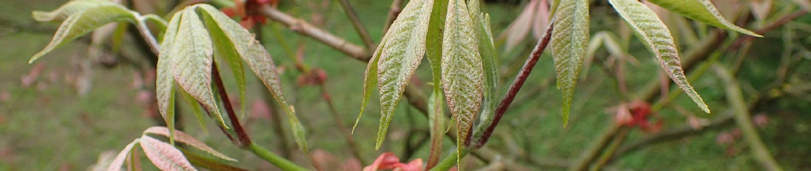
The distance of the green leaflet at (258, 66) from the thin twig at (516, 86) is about 103 mm.
